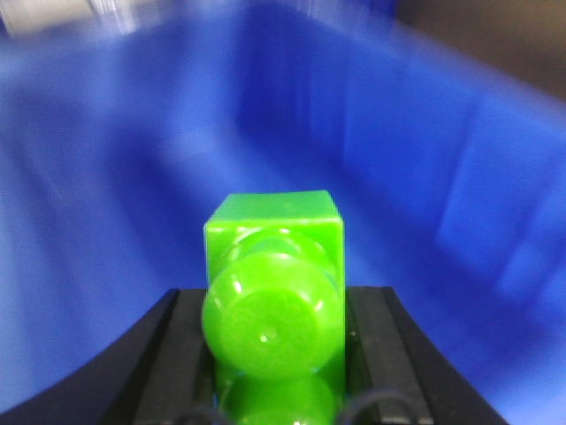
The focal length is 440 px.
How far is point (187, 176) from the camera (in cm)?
47.0
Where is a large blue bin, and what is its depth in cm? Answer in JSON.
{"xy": [130, 133], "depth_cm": 47.3}
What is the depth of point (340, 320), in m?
0.089
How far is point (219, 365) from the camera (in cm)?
8.9
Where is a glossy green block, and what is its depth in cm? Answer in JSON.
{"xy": [274, 307], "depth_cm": 8.5}
